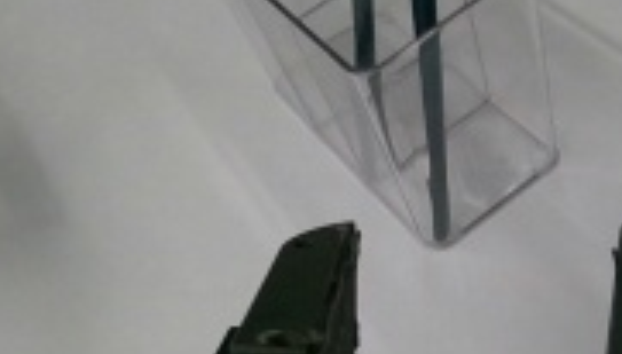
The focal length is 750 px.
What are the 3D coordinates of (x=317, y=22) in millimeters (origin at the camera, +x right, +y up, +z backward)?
(3, 46, -229)

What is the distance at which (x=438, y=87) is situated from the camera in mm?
210

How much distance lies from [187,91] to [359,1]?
0.15 metres

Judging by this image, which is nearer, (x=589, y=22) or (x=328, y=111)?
(x=328, y=111)

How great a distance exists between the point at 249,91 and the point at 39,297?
12.4cm

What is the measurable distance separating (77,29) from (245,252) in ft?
0.66

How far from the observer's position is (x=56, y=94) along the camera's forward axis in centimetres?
39.7

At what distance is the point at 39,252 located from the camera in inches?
12.99

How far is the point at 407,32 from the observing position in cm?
24.2

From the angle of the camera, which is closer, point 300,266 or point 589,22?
point 300,266

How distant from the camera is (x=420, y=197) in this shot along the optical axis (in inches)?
9.45

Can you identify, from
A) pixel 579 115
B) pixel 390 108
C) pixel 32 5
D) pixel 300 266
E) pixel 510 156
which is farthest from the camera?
pixel 32 5

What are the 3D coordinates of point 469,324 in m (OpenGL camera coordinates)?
(0.052, -0.048, -0.237)

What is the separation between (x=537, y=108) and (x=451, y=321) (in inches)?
2.97

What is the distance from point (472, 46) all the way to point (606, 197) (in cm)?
8.3

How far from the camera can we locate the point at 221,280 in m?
0.29

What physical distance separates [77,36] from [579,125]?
27.6cm

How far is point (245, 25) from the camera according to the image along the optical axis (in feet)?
0.99

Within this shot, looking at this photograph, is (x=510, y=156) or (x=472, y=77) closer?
(x=472, y=77)

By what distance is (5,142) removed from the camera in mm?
387

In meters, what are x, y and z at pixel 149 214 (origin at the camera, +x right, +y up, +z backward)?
(-0.066, -0.016, -0.322)

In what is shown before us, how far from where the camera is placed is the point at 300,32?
21.7cm

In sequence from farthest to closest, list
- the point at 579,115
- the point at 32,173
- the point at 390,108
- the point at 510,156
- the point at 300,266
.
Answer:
the point at 32,173, the point at 579,115, the point at 510,156, the point at 390,108, the point at 300,266
